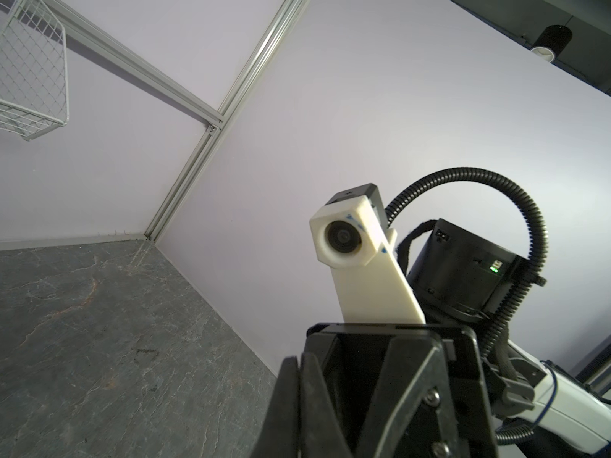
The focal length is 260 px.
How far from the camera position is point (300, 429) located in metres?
0.067

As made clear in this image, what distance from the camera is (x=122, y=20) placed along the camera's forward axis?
402mm

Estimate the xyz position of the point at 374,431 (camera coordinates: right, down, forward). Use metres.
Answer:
(0.022, 0.061, 0.084)

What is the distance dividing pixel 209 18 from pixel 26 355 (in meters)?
0.633

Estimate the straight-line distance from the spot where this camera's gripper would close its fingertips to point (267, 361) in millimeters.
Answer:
668

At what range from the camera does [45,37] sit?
0.338 m

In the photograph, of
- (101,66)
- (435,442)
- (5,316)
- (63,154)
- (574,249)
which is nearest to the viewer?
(435,442)

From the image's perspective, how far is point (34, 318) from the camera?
0.388 meters

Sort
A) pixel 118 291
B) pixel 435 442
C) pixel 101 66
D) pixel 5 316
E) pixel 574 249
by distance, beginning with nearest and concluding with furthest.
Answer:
pixel 435 442
pixel 5 316
pixel 101 66
pixel 118 291
pixel 574 249

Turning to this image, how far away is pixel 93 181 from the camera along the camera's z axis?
0.540 m

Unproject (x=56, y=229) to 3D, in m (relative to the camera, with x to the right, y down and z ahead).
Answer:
(-0.536, 0.000, 0.530)

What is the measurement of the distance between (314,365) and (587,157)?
0.775 m

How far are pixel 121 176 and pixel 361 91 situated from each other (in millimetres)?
616

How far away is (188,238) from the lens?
757 millimetres

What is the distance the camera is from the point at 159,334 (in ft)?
1.701

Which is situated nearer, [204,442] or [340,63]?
[204,442]

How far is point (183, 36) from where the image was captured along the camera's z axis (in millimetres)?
502

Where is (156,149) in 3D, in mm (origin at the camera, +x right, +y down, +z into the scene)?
(-375, -186, 627)

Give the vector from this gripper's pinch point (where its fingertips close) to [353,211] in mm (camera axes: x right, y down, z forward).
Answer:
(28, -58, 34)

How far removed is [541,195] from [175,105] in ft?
2.771

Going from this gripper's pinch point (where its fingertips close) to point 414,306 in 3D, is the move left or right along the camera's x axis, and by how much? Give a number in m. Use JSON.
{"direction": "right", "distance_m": 0.062}

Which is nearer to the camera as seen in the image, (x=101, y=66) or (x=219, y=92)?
(x=101, y=66)

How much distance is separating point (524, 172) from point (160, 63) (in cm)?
79.8

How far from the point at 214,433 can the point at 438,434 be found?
47.6cm

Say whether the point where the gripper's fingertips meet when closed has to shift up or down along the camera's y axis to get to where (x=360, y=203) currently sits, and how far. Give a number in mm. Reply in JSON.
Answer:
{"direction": "up", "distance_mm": 62}

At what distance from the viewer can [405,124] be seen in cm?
63.4

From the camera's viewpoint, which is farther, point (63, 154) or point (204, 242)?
point (204, 242)
